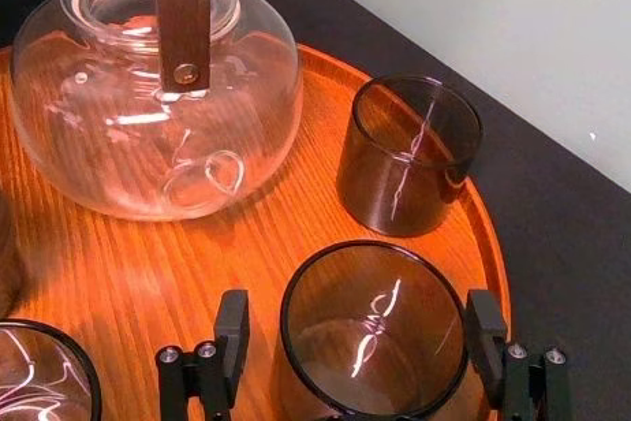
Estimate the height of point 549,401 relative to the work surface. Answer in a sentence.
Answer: Its height is 4.2 in.
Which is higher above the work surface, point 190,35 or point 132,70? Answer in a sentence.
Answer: It's point 190,35.
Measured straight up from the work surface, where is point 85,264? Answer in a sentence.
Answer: Its height is 0.0 in.
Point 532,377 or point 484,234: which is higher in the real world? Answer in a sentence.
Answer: It's point 532,377.
